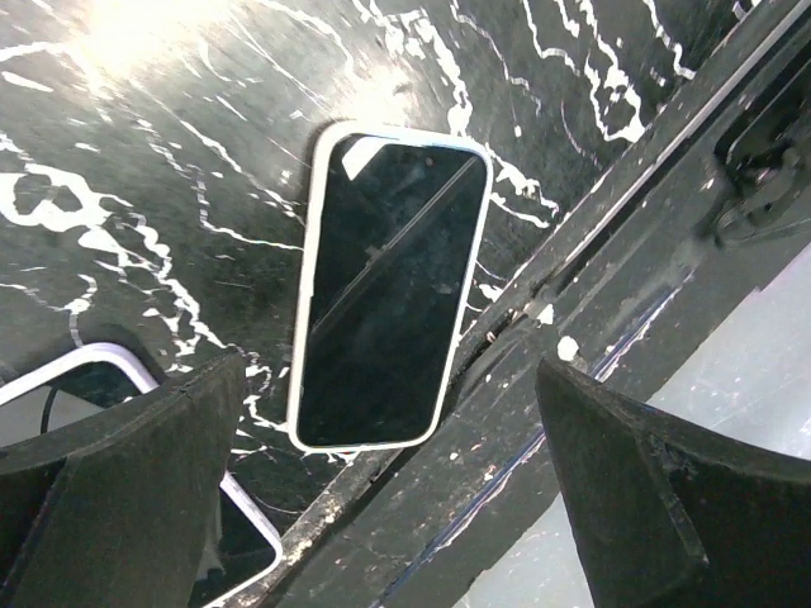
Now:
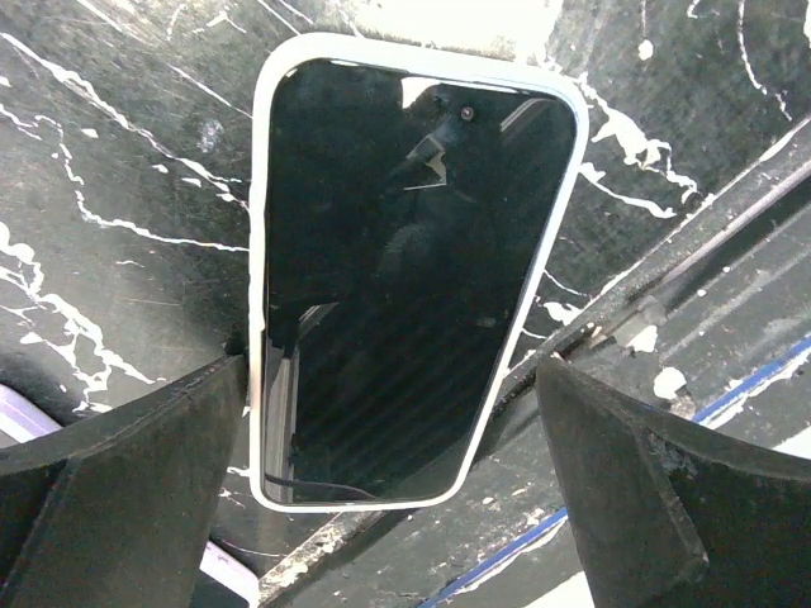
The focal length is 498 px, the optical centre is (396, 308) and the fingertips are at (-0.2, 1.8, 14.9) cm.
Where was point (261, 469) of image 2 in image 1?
[298, 415]
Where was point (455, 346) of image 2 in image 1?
[426, 311]
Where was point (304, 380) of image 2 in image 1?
[332, 338]
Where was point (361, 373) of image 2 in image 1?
[368, 333]
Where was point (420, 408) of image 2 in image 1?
[404, 364]
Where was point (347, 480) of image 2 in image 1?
[357, 423]
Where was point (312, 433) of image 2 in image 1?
[335, 381]
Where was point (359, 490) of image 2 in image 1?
[365, 433]
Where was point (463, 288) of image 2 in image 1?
[431, 267]
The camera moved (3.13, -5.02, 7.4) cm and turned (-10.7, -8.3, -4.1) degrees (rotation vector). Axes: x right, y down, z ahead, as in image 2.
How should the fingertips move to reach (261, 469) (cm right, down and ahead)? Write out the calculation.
Same point in image 1: (298, 415)
Lens distortion: small
Without the rotation = (298, 415) rotated by (10.7, 8.3, 4.1) degrees = (369, 315)
Shift in y = 315 - 469 = -154 px
Pixels from centre = 315 - 308 = 7 px
Depth = (focal length * move down - pixels from centre * move ahead) / shift = (498 * (-5.02) - 7 * 7.4) / (-154) = (-2499.96 - 51.8) / (-154) = -2551.76 / (-154) = 16.6 cm
Right of the camera = (x - centre x) * depth / focal length = (261 - 396) * 16.6 / 498 = -4.5 cm
Down from the camera = (y - centre y) * depth / focal length = (469 - 308) * 16.6 / 498 = 5.4 cm
Offset = (right, down, depth) - fingertips = (-4.5, 5.4, 16.6) - (-0.2, 1.8, 14.9) = (-4.3, 3.6, 1.7) cm
Between the fingers? no
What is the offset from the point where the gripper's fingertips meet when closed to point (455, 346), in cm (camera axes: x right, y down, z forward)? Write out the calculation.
Same point in image 1: (426, 311)
Lens distortion: small
Without the rotation = (426, 311) rotated by (10.7, 8.3, 4.1) degrees = (504, 221)
Shift in y = 221 - 346 = -125 px
Pixels from centre = 221 - 308 = -87 px
Depth = (focal length * move down - pixels from centre * move ahead) / shift = (498 * (-5.02) - (-87) * 7.4) / (-125) = (-2499.96 - (-643.8)) / (-125) = -1856.16 / (-125) = 14.8 cm
Right of the camera = (x - centre x) * depth / focal length = (455 - 396) * 14.8 / 498 = 1.8 cm
Down from the camera = (y - centre y) * depth / focal length = (346 - 308) * 14.8 / 498 = 1.1 cm
Offset = (right, down, depth) - fingertips = (1.8, 1.1, 14.8) - (-0.2, 1.8, 14.9) = (2.0, -0.7, -0.1) cm
Between the fingers? yes
